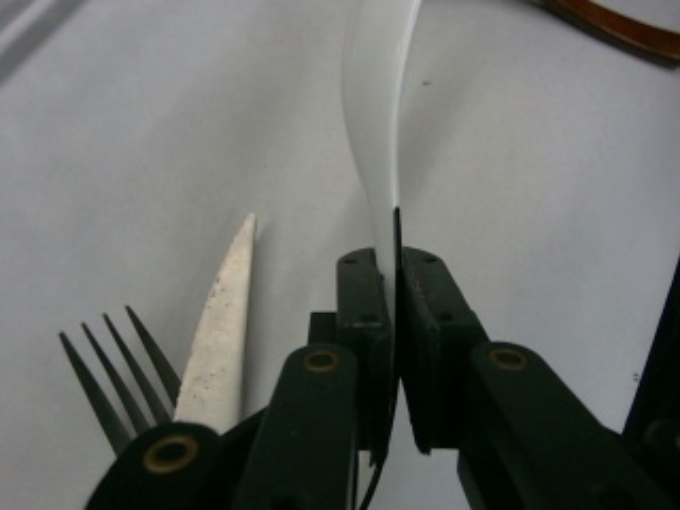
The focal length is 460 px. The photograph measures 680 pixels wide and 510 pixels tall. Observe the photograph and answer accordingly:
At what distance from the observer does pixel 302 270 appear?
0.501 feet

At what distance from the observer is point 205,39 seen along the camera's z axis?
6.50 inches

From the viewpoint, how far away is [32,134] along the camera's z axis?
0.145m

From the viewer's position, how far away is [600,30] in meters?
0.199

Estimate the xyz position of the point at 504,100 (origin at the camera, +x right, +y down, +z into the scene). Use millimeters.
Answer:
(67, -63, 186)

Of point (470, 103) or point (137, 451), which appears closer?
point (137, 451)

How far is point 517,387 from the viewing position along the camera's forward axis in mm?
63

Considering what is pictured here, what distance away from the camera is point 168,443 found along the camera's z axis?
0.190 feet

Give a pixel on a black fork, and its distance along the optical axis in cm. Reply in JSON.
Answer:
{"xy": [115, 379], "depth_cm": 13.4}

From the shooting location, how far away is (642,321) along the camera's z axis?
0.175 meters

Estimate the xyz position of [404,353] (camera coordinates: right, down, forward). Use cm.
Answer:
(1.3, 1.9, 8.9)

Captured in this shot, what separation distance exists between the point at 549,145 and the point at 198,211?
139 millimetres

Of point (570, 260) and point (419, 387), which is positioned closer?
point (419, 387)

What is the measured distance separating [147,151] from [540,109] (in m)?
0.153

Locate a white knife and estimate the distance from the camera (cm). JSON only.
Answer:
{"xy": [222, 319], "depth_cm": 13.9}

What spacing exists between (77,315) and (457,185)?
13.4 cm

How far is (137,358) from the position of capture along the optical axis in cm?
13.6

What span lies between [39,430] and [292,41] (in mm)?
151

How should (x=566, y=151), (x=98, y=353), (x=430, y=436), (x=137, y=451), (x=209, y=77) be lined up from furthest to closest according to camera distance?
(x=566, y=151) > (x=209, y=77) > (x=98, y=353) > (x=430, y=436) > (x=137, y=451)
